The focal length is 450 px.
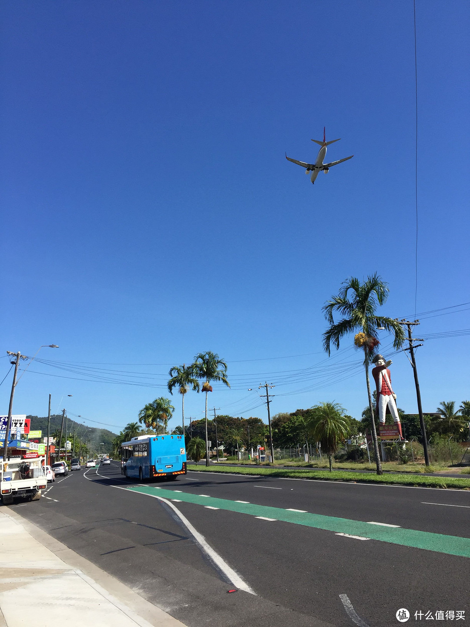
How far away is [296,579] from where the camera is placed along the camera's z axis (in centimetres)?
676

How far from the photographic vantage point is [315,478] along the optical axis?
82.4ft

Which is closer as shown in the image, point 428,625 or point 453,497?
point 428,625

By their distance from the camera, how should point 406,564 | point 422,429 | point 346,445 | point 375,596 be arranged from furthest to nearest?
point 346,445 > point 422,429 > point 406,564 > point 375,596

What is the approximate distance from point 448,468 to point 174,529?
23.1m

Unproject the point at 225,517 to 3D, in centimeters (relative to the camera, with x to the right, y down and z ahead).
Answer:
(-27, 584, 1305)

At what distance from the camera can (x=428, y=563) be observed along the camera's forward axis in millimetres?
7031

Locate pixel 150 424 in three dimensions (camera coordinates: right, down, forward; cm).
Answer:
(-1449, 1896, 7788)

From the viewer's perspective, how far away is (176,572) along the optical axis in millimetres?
7551

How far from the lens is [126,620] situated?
5.32 metres

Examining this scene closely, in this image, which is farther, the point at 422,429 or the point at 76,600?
the point at 422,429

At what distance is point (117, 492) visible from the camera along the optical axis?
23.6 m

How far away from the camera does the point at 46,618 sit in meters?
5.36

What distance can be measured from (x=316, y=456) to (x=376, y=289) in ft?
108

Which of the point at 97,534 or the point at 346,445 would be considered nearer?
the point at 97,534

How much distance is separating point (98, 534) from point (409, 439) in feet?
215

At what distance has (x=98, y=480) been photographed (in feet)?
119

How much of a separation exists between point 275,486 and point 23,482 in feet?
39.5

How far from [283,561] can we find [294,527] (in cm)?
311

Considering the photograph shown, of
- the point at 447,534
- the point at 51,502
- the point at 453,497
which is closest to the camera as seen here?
the point at 447,534

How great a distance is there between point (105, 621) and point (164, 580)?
202cm

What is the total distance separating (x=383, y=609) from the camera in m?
5.37

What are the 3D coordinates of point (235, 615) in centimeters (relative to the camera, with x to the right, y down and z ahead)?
(0, 366, 552)
